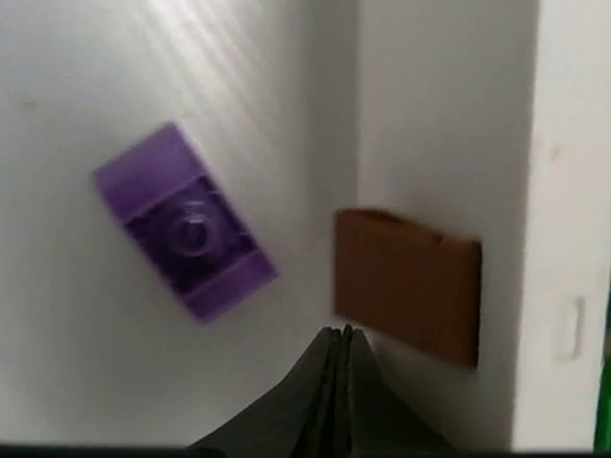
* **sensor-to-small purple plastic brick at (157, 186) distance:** 18cm
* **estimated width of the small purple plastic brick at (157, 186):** 3cm
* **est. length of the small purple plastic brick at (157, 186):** 6cm
